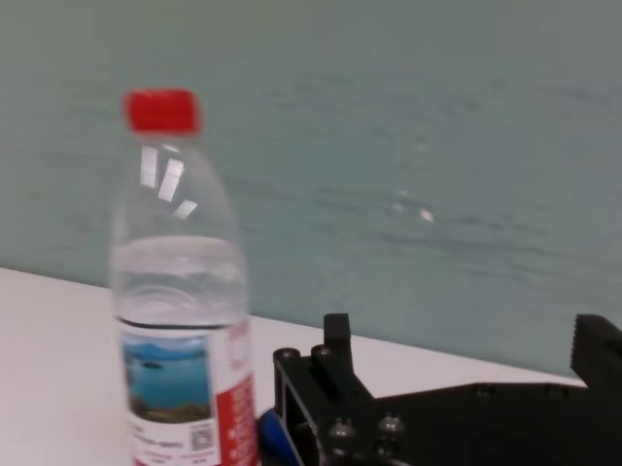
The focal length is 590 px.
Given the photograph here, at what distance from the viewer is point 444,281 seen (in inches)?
20.62

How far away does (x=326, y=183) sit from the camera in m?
0.557

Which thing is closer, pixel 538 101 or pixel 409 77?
pixel 538 101

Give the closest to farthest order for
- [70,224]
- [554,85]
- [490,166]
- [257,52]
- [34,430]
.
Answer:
[34,430]
[554,85]
[490,166]
[257,52]
[70,224]

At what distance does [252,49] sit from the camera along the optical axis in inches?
22.05

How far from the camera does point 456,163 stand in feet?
1.627

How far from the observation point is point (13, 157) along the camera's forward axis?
29.61 inches

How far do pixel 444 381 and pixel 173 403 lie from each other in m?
0.278

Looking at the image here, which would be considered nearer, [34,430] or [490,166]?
[34,430]

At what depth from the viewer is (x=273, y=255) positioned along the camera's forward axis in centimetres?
60.3

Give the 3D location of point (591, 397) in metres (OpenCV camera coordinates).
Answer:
(0.055, 0.032, 0.120)

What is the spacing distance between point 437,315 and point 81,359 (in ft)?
1.049

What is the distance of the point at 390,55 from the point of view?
500mm

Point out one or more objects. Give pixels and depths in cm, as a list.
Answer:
- button (268,431): 34.6 cm
- bottle (181,292): 25.7 cm

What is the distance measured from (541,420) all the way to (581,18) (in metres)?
0.401

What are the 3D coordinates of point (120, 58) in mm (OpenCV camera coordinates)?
(-213, -195, 635)

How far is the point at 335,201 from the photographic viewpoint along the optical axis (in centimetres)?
55.6

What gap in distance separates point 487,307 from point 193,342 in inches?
12.61
